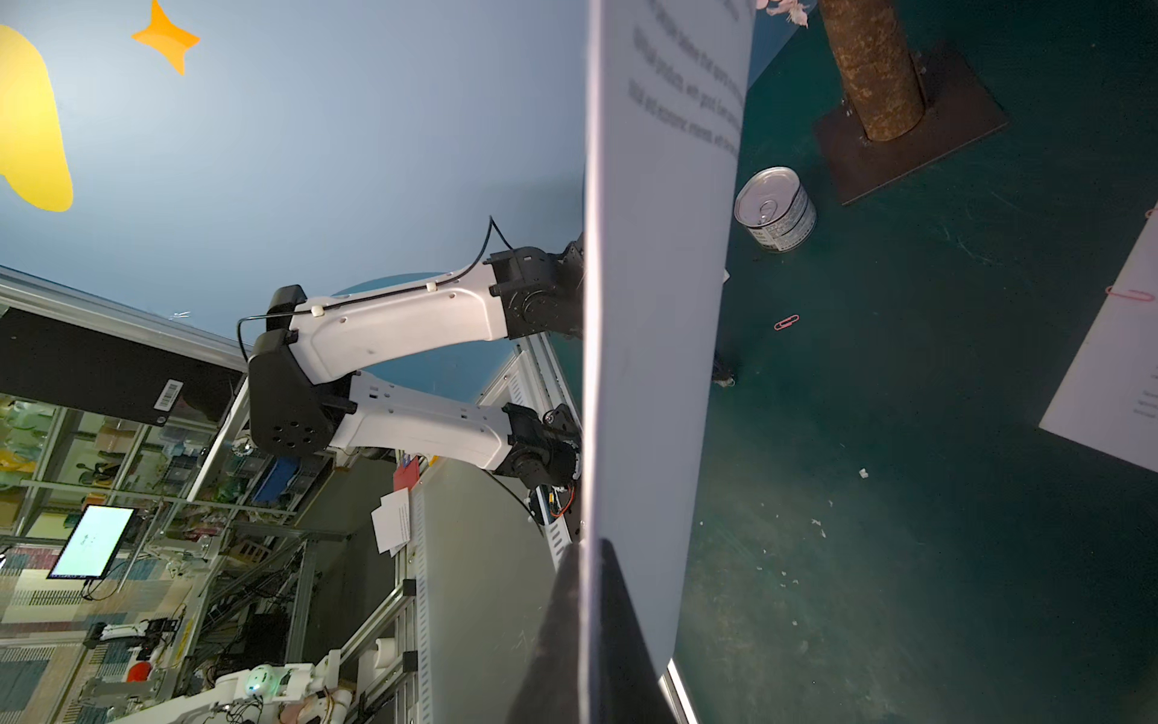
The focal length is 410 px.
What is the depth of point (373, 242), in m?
0.667
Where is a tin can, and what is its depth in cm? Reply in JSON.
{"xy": [774, 204], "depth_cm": 48.1}
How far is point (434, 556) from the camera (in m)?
0.844
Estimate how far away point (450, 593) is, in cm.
75.8
